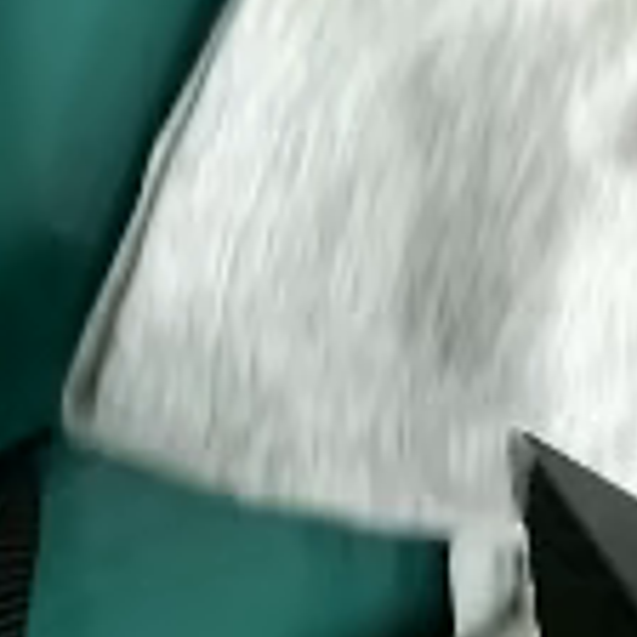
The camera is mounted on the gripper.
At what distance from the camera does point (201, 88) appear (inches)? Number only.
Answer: 6.3
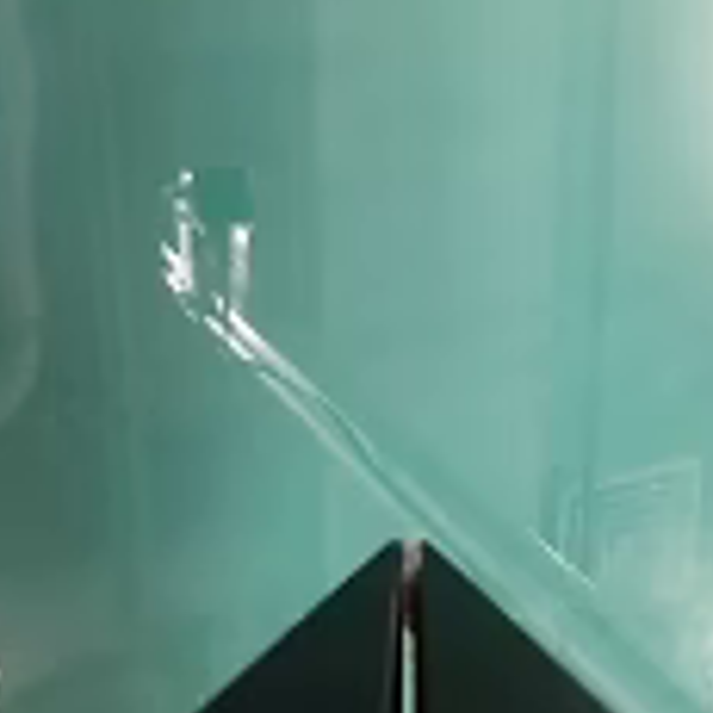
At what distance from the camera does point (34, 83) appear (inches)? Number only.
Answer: 10.5
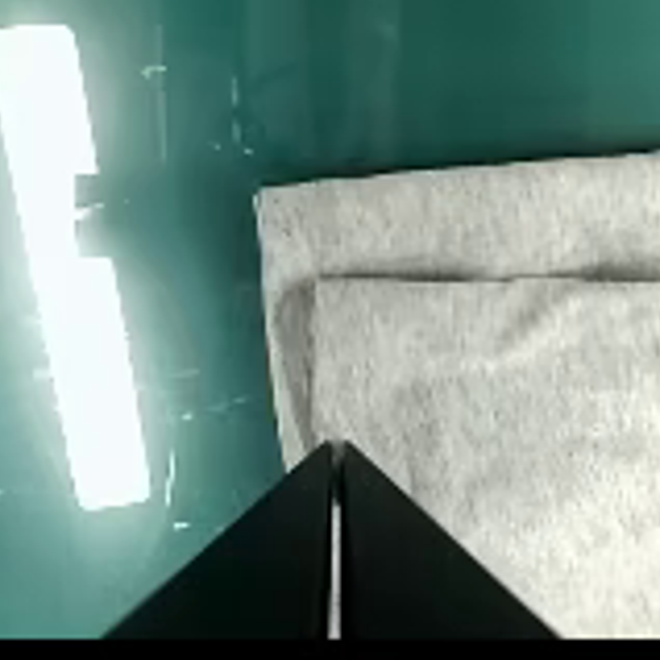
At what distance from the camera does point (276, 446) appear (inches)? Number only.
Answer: 10.8
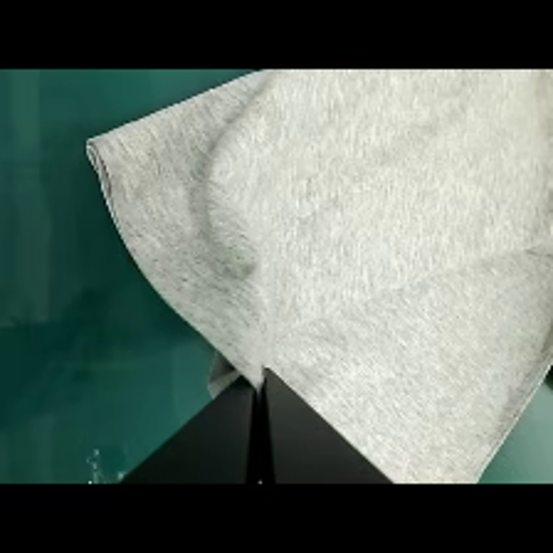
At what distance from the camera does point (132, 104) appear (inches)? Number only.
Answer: 9.0
